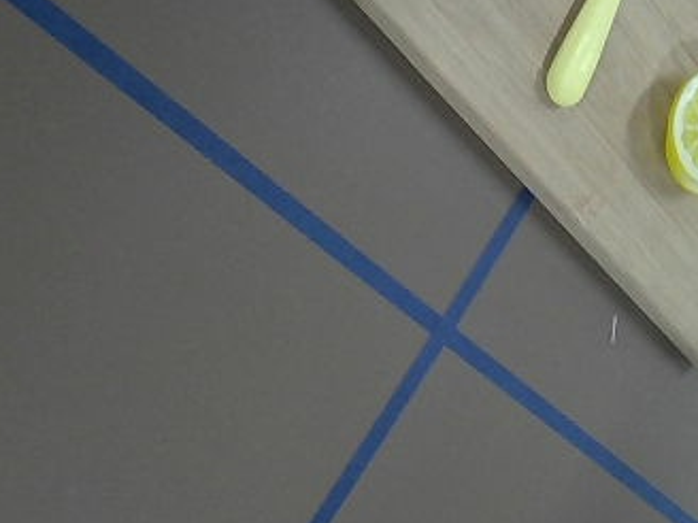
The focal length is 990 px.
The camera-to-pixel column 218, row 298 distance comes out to 426 mm.
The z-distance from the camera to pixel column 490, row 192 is 483 mm.
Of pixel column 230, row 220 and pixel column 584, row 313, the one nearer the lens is pixel column 230, row 220.
